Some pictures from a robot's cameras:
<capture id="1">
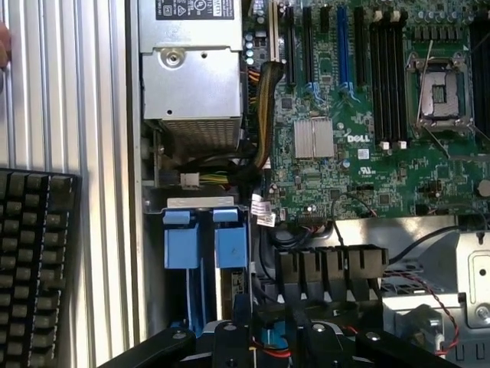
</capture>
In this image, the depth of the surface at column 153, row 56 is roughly 0.191m.
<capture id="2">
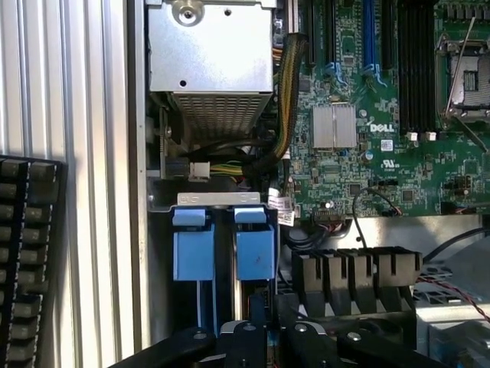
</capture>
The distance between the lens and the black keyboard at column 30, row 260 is 0.267m.
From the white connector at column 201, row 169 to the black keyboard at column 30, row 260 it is 0.189m.
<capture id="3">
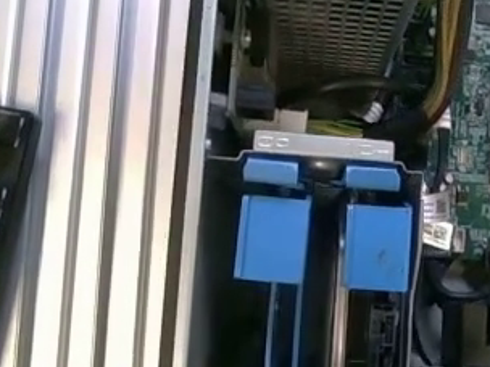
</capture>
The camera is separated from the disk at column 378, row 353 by 0.192m.
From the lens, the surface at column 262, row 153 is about 0.200m away.
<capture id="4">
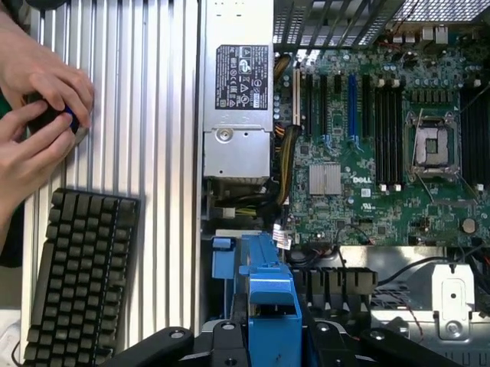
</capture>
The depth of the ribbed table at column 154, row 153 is 0.454m.
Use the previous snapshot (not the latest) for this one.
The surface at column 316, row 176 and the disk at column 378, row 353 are 0.060m apart.
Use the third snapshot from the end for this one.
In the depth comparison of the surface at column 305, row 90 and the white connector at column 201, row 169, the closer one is the white connector at column 201, row 169.
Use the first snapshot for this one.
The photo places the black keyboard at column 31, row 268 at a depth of 0.315m.
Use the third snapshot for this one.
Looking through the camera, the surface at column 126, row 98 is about 0.371m away.
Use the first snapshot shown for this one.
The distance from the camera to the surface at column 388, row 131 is 0.340m.
